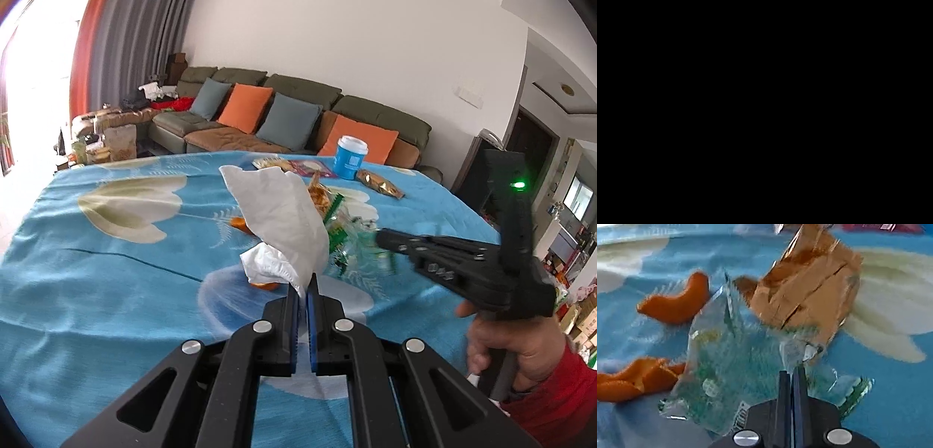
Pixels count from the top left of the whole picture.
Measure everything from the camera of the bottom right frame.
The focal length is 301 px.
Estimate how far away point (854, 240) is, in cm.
27.0
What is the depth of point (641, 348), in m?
0.196
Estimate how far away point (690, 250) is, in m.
0.293
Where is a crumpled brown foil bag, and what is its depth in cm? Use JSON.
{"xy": [810, 285], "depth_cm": 19.2}
